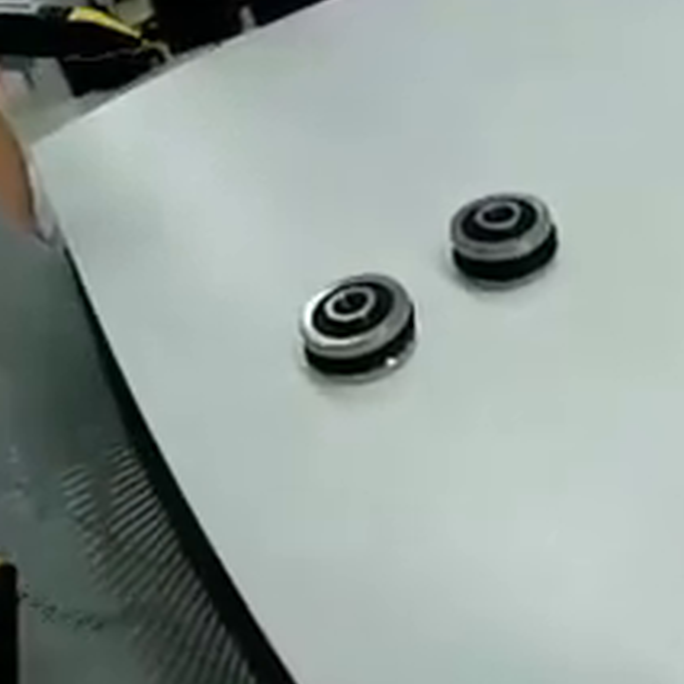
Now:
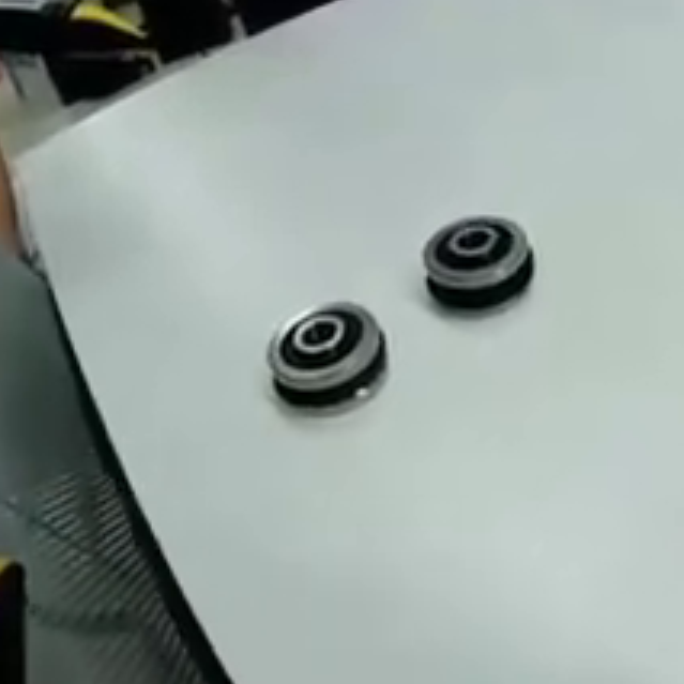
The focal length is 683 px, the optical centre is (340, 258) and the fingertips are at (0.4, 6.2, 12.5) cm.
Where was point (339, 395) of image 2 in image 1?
[369, 363]
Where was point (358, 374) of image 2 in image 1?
[387, 343]
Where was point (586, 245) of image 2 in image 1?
[604, 226]
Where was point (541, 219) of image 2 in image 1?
[560, 199]
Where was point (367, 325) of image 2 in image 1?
[397, 296]
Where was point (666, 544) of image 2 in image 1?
[675, 536]
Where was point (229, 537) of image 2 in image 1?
[261, 503]
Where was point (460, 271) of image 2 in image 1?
[486, 244]
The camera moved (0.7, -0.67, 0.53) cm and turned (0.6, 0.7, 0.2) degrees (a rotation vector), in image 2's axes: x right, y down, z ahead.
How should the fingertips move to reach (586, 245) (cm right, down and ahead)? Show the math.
In image 1: (604, 226)
Lens distortion: too large to triangulate
Depth by eye ~ 27.3 cm
Right of the camera ~ 10.3 cm
Down from the camera ~ -0.5 cm
From the fingertips = (right, down, depth) - fingertips = (10.3, -0.5, 27.3) - (0.4, 6.2, 12.5) = (9.9, -6.7, 14.8) cm
Between the fingers? no
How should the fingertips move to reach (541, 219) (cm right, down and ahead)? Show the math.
In image 1: (560, 199)
Lens distortion: too large to triangulate
Depth by eye ~ 29.7 cm
Right of the camera ~ 9.0 cm
Down from the camera ~ -1.7 cm
From the fingertips = (right, down, depth) - fingertips = (9.0, -1.7, 29.7) - (0.4, 6.2, 12.5) = (8.6, -7.9, 17.2) cm
Between the fingers? no
